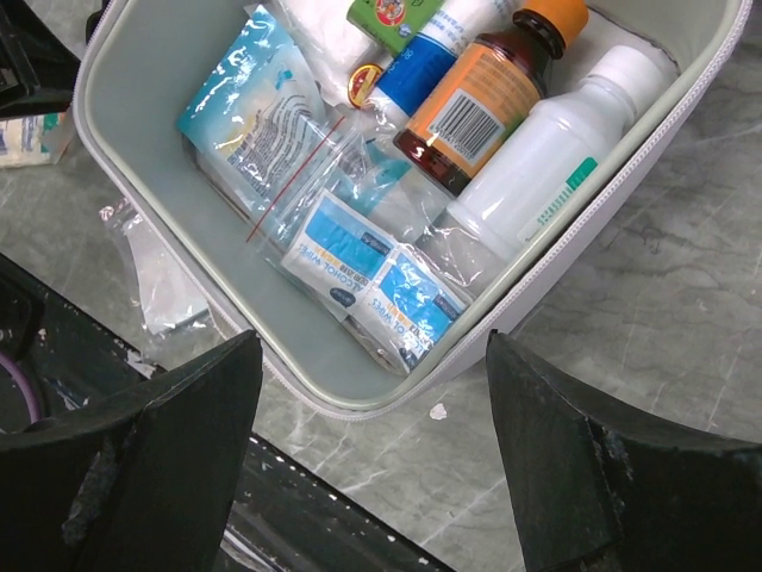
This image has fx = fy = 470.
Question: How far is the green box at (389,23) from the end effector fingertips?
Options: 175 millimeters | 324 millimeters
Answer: 175 millimeters

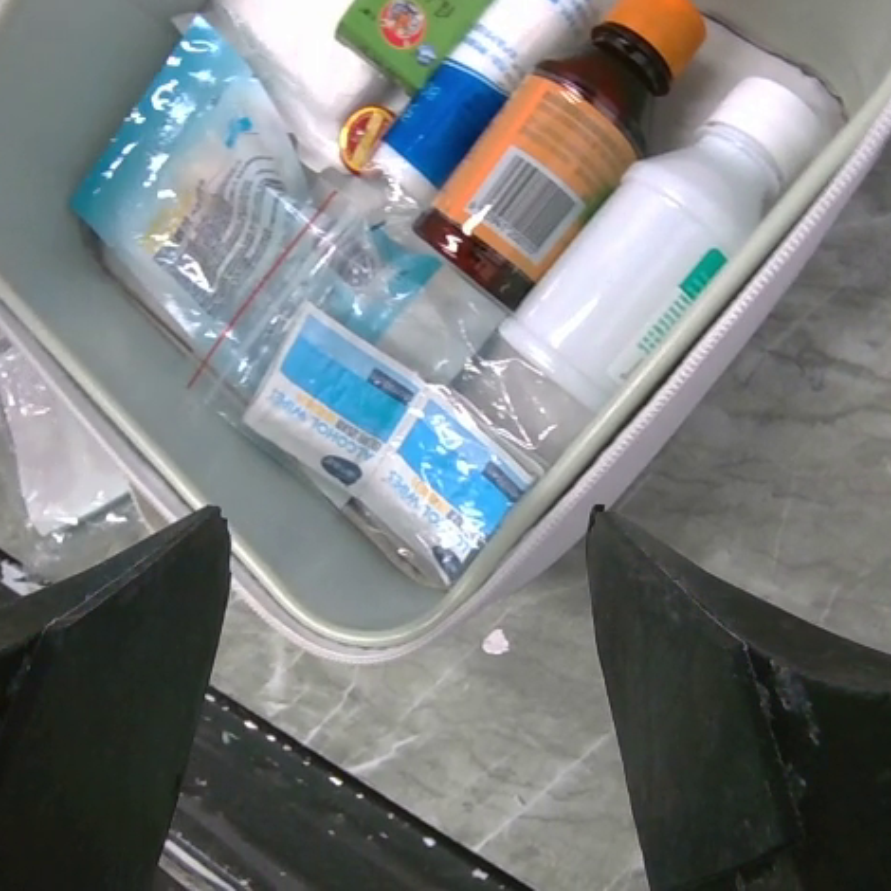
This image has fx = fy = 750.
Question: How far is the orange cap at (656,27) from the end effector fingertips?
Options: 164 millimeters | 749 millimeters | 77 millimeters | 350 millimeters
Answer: 164 millimeters

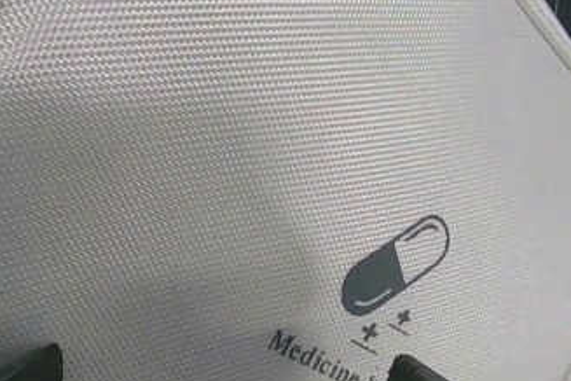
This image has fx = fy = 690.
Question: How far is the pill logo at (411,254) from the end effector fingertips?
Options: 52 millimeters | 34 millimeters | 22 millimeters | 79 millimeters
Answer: 79 millimeters

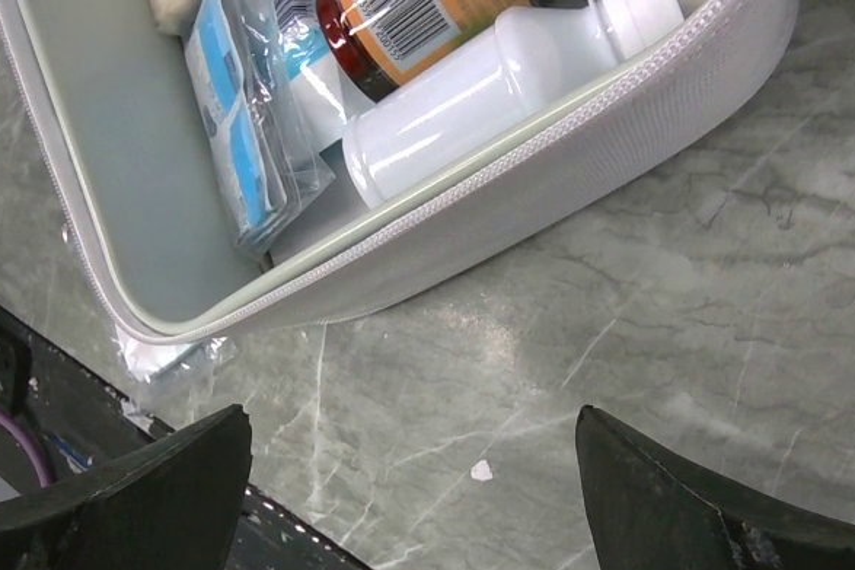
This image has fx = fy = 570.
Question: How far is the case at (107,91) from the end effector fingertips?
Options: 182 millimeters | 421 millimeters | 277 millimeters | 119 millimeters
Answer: 182 millimeters

